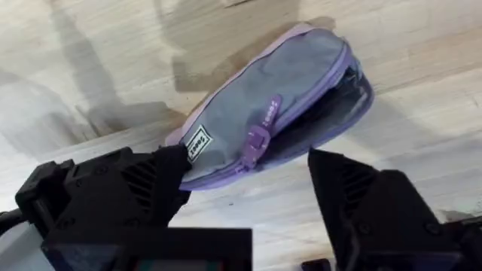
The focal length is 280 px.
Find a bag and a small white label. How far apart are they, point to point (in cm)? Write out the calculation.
Bag: pixel (297, 97), depth: about 21.1 cm
Small white label: pixel (199, 140), depth: about 27.5 cm
Gap in the image plane: about 9.1 cm
Depth gap = 27.5 - 21.1 = 6.4 cm
Distance = sqrt(gap in the image plane^2 + depth gap^2) = sqrt(9.1^2 + 6.4^2) = 11.1 cm
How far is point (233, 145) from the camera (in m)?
0.245
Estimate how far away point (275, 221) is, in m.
0.422
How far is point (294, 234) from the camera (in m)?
0.439
